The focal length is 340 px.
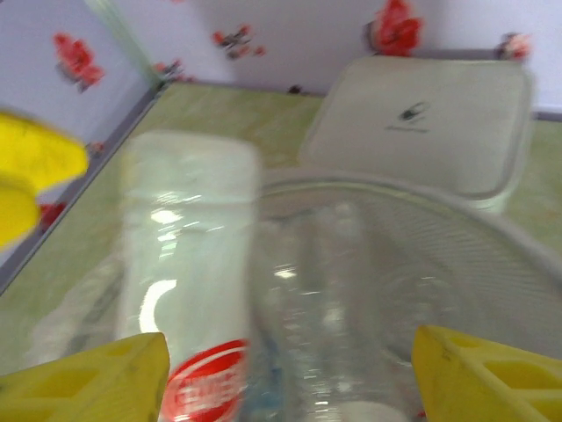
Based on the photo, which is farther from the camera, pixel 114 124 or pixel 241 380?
pixel 114 124

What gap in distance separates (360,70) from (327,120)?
10.5 cm

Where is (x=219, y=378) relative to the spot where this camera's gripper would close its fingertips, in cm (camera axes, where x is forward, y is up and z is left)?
(4.2, -3.0, 2.7)

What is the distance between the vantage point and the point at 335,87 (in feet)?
1.686

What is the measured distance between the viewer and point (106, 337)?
0.593ft

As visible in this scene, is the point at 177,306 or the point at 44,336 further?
the point at 44,336

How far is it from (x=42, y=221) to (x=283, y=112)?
22.55 inches

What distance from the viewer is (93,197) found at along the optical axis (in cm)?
69.3

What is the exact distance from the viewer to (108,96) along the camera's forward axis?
795 millimetres

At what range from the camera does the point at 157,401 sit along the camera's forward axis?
87 millimetres

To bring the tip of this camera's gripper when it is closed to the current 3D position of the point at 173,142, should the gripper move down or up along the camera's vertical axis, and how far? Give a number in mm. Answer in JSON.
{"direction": "up", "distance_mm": 63}

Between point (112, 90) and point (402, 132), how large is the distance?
0.689 metres

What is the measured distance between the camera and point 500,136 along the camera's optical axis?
386 mm

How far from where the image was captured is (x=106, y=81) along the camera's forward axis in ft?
2.564

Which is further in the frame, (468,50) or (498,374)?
(468,50)

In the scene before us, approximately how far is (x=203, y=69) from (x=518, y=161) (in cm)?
64.9

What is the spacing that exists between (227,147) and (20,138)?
0.105m

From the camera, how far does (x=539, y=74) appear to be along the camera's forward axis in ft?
1.495

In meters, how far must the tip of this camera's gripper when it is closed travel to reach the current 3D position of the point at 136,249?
0.074

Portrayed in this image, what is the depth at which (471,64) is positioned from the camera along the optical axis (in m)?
0.455

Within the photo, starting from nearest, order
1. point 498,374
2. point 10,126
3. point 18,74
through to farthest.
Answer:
1. point 498,374
2. point 10,126
3. point 18,74

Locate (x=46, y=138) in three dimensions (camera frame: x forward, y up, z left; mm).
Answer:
(165, 36, 115)

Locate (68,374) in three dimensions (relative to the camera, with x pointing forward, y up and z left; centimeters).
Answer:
(7.2, -3.5, 4.6)

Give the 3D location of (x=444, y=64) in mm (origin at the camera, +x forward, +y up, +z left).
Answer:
(469, 203, -223)

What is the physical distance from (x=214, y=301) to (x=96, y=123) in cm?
80.6

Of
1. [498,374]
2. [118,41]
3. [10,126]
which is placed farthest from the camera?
[118,41]

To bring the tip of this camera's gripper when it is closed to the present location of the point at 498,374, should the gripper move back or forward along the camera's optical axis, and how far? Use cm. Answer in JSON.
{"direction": "back", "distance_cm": 2.3}
